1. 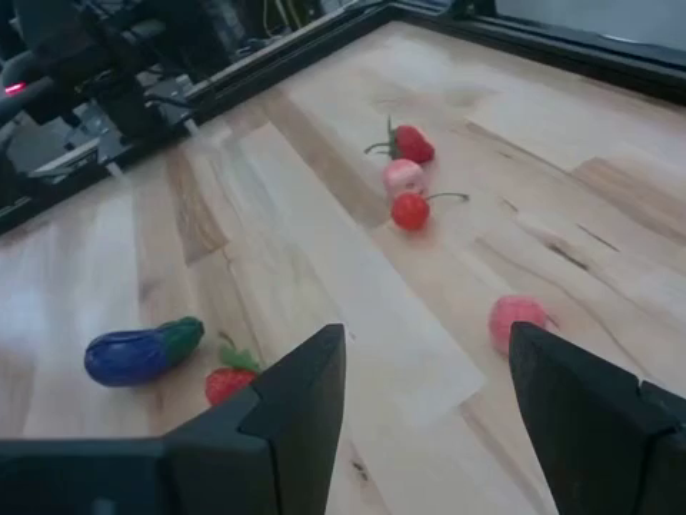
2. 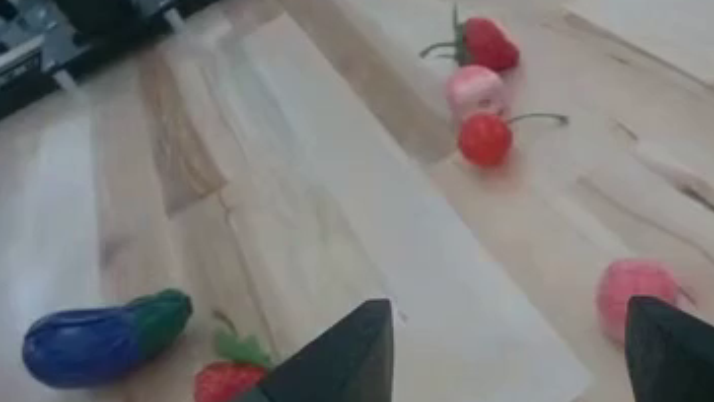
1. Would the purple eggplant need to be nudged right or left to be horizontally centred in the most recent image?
Right
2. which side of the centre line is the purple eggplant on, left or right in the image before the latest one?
Left
